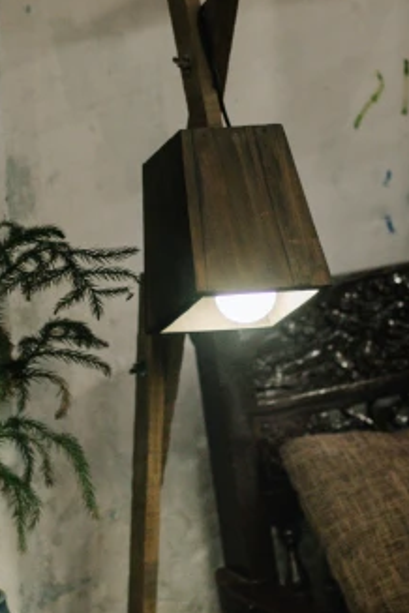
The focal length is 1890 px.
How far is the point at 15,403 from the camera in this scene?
267cm

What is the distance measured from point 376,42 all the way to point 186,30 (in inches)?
31.4

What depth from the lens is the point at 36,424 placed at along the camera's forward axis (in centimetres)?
244

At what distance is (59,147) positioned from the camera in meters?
2.73

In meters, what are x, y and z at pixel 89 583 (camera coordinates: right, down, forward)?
(-0.17, 0.42, 2.84)

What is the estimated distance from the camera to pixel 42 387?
275cm

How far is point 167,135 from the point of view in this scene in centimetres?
283

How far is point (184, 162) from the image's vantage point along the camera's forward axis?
2.21 m

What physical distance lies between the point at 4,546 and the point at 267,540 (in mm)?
400

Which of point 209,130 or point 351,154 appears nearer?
point 209,130

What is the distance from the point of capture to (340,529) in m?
2.66

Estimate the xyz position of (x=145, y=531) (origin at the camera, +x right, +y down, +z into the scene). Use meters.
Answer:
(-0.08, 0.30, 2.49)

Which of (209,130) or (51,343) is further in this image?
(51,343)

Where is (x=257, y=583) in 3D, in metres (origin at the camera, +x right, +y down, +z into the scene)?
(0.08, 0.40, 2.77)

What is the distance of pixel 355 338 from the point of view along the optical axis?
2881 millimetres

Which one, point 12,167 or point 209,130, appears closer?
point 209,130

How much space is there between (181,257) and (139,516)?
0.46 m

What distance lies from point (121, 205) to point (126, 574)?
0.57 metres

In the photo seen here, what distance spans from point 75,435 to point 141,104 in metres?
0.50

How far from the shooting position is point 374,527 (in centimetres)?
265

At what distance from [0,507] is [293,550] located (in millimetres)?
466
